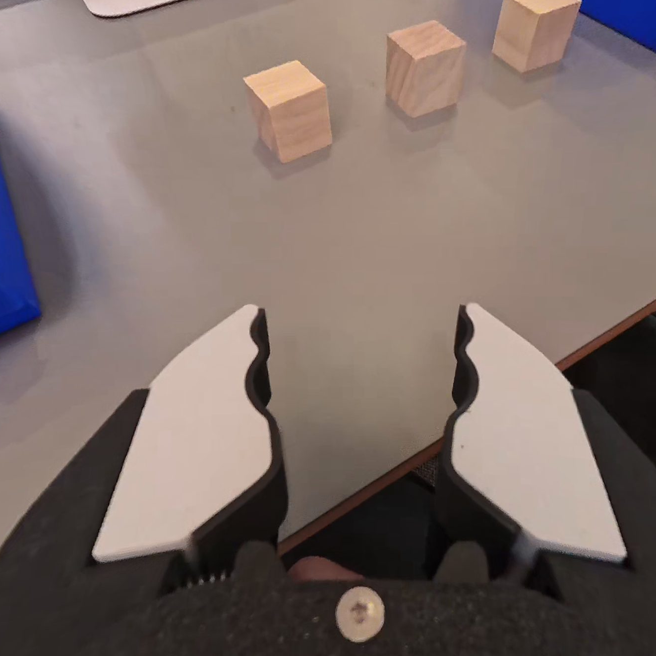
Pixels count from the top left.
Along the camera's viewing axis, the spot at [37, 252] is 25.4 cm out.
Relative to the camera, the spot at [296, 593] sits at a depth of 5.1 cm.
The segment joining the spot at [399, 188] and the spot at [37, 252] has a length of 21.8 cm.
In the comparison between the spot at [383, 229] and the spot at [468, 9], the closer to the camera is the spot at [383, 229].
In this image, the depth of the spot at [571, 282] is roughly 19.8 cm.
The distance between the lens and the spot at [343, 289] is 21.4 cm.
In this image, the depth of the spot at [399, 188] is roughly 24.9 cm.
